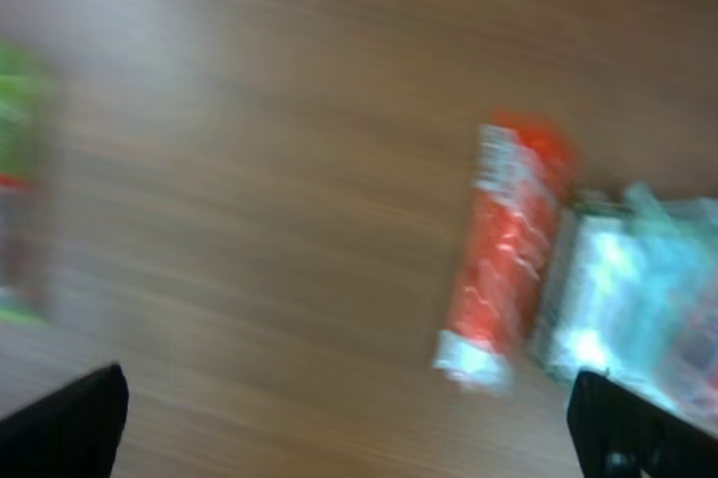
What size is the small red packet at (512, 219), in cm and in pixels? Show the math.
Physical span ≈ 16.0 cm
Edges: (479, 387), (532, 120)
Span in the image = √((532 - 479)² + (387 - 120)²) = 272 px
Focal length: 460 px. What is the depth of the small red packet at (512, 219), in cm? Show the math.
Distance = focal length × physical span / span in the image = 460 × 16.0 / 272 = 27.1 cm
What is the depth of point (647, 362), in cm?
23.0
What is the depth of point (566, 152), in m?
0.24
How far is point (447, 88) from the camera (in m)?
0.24
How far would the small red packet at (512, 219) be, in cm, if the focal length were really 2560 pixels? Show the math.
Distance = focal length × physical span / span in the image = 2560 × 16.0 / 272 = 150.6 cm
